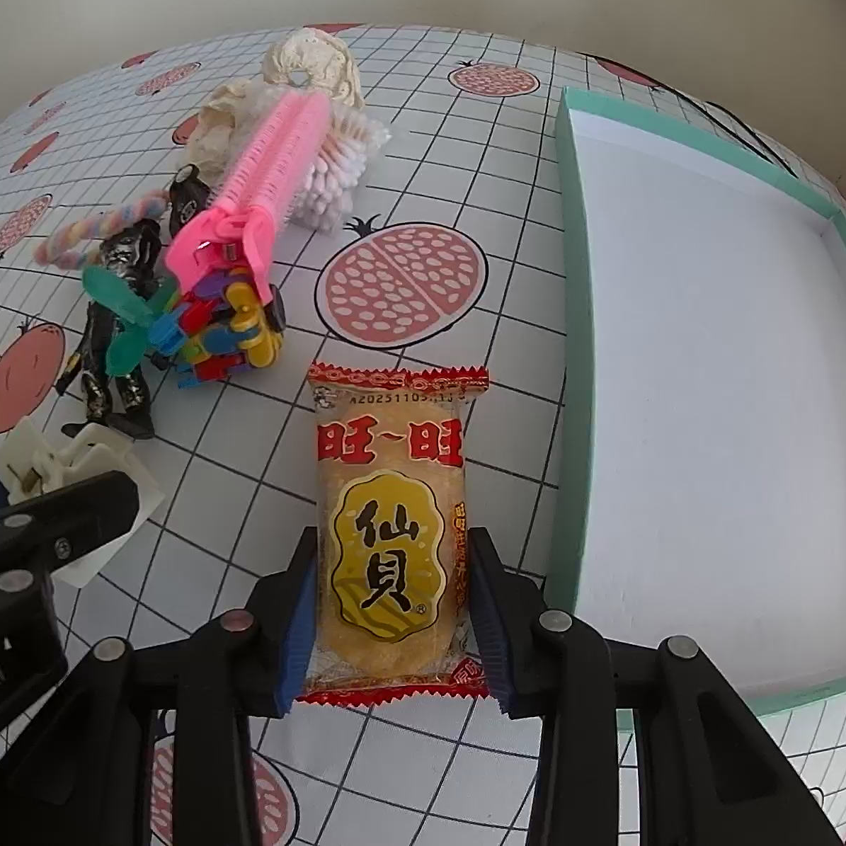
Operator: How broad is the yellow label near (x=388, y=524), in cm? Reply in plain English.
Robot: For the yellow label near (x=388, y=524), the width is 2.3 centimeters.
